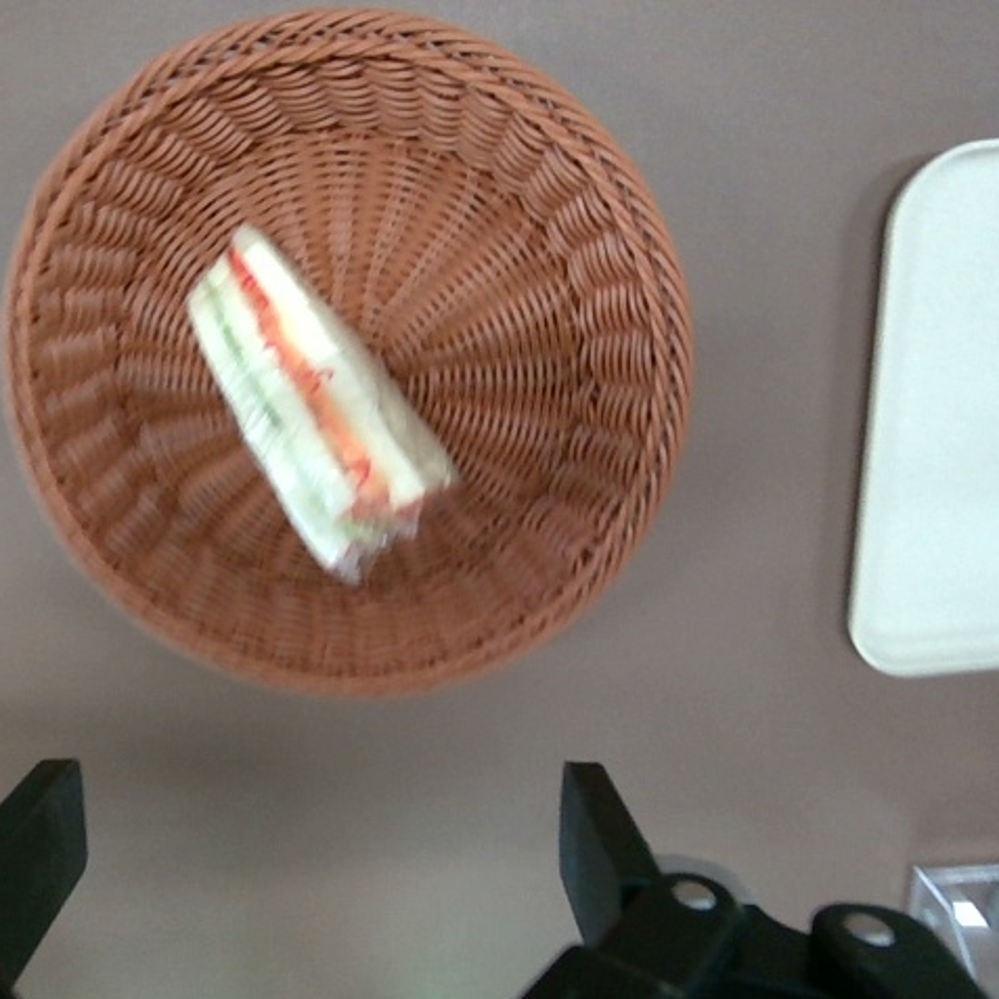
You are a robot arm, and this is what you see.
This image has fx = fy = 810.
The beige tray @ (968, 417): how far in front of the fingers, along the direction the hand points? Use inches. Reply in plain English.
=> Moving straight along its axis, the tool tip reaches the level of the beige tray @ (968, 417) after 9.6in.
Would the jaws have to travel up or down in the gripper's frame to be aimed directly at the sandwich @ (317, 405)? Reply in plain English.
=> To aim directly at the sandwich @ (317, 405), the end effector must shift, in its own frame, up.
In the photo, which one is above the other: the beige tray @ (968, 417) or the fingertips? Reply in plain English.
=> In the photo, the beige tray @ (968, 417) is above the fingertips.
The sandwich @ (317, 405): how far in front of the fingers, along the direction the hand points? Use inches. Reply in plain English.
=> Moving straight along its axis, the tool tip reaches the level of the sandwich @ (317, 405) after 6.0in.
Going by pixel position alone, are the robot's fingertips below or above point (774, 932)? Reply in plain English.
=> In the image, the robot's fingertips are above point (774, 932).
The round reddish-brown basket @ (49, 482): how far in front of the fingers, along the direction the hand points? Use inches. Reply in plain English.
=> Moving straight along its axis, the tool tip reaches the level of the round reddish-brown basket @ (49, 482) after 8.1in.
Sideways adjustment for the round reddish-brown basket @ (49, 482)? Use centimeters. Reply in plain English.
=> In the left-right direction, the round reddish-brown basket @ (49, 482) is displaced from the claw by 13.8cm left.
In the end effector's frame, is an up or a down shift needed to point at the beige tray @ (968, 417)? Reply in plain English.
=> To aim directly at the beige tray @ (968, 417), the end effector must shift, in its own frame, up.
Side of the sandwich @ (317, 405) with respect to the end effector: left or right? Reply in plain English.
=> Aligning the TCP with the sandwich @ (317, 405) requires a shift to the left.
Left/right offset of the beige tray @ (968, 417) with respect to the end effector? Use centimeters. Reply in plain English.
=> To be in line with the beige tray @ (968, 417), the fingertips should slide 29.7cm right.
